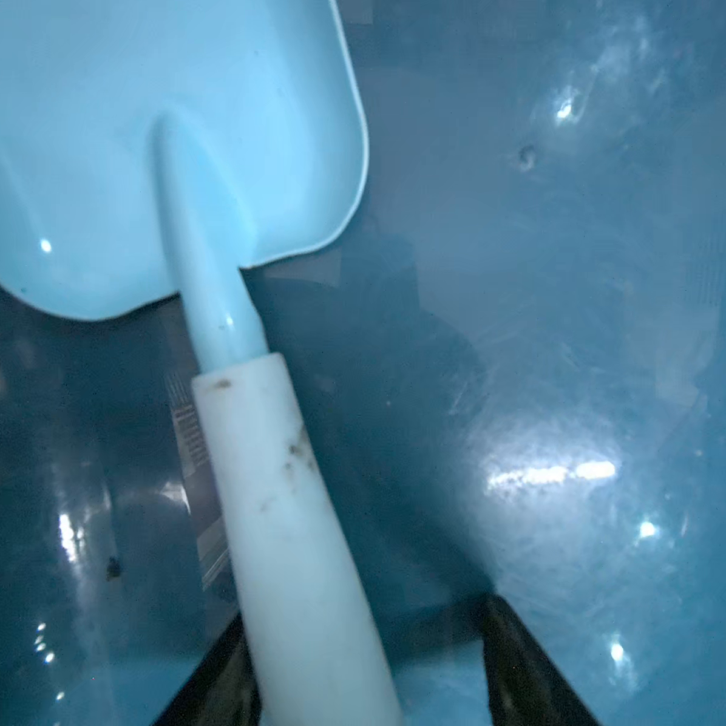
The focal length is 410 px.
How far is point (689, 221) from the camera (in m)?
0.080
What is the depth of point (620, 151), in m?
0.077
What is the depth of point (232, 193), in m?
0.077
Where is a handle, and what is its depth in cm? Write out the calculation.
Location: (317, 654)
Edge pixels: (233, 570), (343, 537)
Span in pixels = √((343 - 233)² + (570 - 537)²) = 115 px
True span ≈ 2.0 cm
Distance = focal length × true span / span in pixels = 410 × 2.0 / 115 = 7.1 cm
